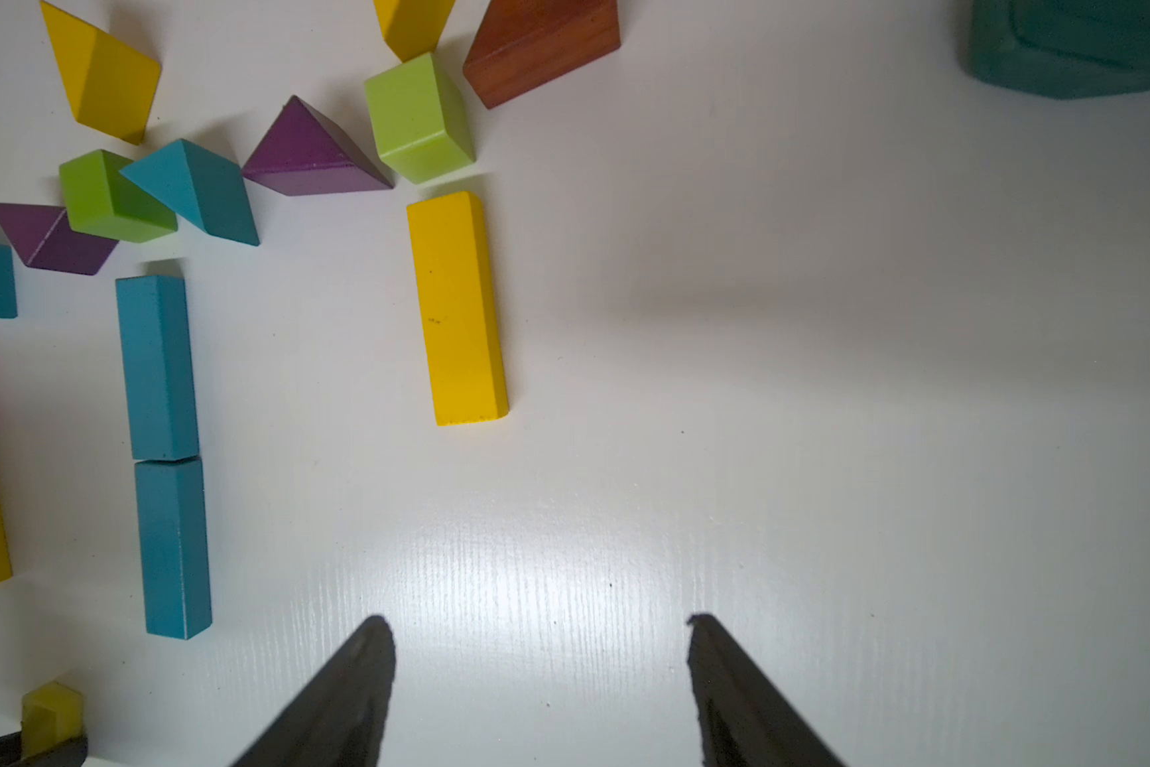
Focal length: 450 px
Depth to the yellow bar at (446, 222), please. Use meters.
0.188 meters
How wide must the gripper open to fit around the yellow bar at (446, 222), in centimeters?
3.2 centimeters
